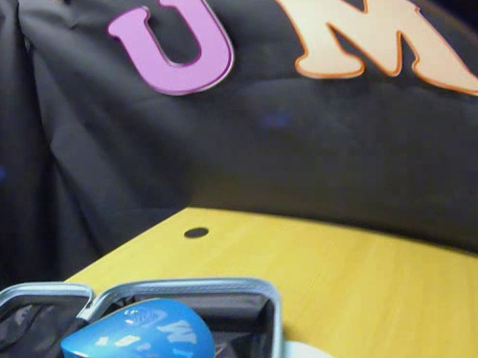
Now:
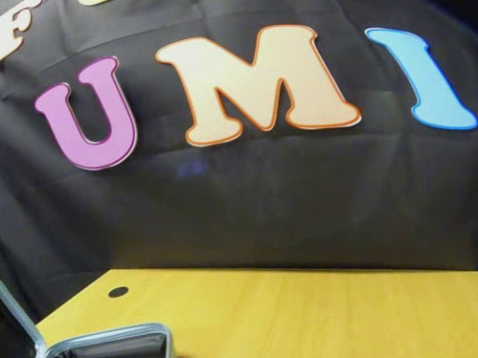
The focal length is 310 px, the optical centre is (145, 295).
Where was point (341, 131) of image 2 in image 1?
[467, 98]
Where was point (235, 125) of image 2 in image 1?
[355, 62]
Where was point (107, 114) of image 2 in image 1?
[196, 36]
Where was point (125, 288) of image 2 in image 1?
[205, 229]
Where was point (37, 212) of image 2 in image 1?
[110, 142]
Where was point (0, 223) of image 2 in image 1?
[65, 151]
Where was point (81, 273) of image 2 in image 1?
[154, 209]
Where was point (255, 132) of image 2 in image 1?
[378, 74]
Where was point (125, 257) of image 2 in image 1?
[205, 194]
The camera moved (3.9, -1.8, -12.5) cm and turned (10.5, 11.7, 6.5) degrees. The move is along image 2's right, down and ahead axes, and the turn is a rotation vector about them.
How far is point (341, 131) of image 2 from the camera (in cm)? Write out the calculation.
Match in image 1: (467, 98)
Lens distortion: too large to triangulate
Depth ≈ 45.6 cm
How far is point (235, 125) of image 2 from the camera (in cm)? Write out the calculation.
Match in image 1: (355, 62)
Lens distortion: too large to triangulate
Depth ≈ 55.2 cm
